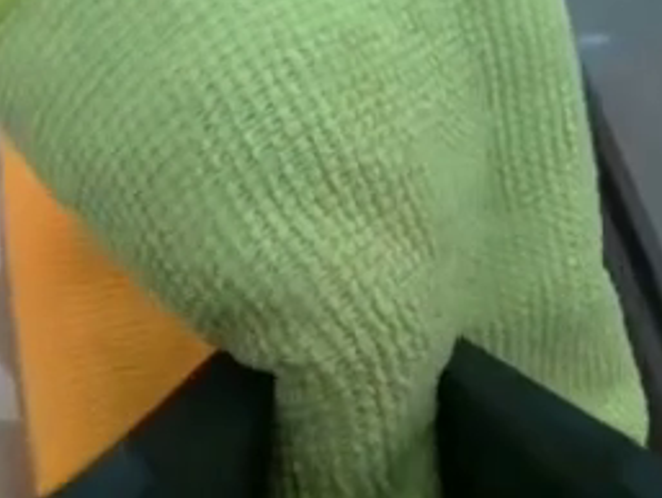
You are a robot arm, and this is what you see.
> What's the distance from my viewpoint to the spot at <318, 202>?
~8.9 centimetres
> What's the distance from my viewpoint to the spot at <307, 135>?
~8.8 centimetres
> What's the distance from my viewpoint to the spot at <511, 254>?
~11.3 centimetres
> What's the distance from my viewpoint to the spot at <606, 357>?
~12.1 centimetres
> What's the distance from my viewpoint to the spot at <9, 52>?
~9.0 centimetres
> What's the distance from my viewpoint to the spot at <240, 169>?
~8.6 centimetres
